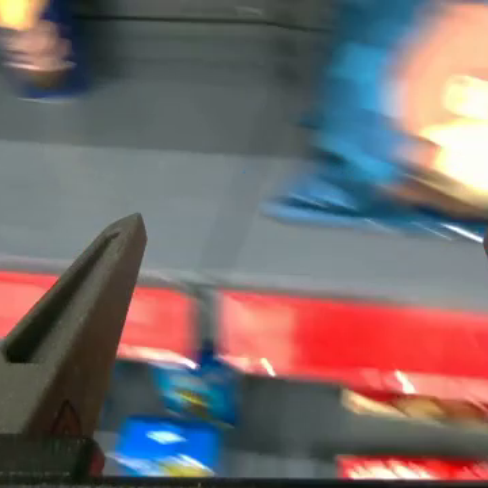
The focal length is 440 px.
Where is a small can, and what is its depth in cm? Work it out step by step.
Position in the image: (37, 38)
Edges: (2, 51), (81, 40)
Apparent span = √((81 − 2)² + (51 − 40)²) = 80 px
Real span ≈ 6.6 cm
Depth = focal length × real span ÷ apparent span = 440 × 6.6 ÷ 80 = 36.3 cm
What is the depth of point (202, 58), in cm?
44.6
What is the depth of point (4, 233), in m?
0.258
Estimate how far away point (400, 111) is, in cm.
22.9
